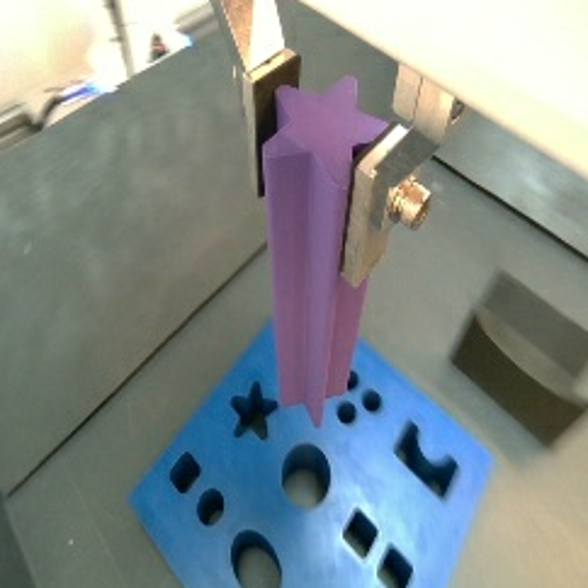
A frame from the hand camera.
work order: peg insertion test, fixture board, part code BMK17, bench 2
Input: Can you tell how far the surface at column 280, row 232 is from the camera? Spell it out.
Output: one hundred fifty millimetres
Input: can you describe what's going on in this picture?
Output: a gripper is holding a long upright piece between its two metal jaws, above a flat board with lots of cut-out holes. the board sits on a grey surface, and there's a separate block with a curved side off to the right. the background at the top left is bright and blurry.
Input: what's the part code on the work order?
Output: the part code is BMK17.
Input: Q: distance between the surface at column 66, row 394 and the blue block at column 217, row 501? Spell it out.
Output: one hundred eighty millimetres
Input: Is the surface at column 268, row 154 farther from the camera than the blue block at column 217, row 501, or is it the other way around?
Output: the blue block at column 217, row 501
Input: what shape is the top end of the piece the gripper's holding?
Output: it's shaped like a star.
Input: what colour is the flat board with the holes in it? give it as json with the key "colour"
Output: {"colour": "blue"}
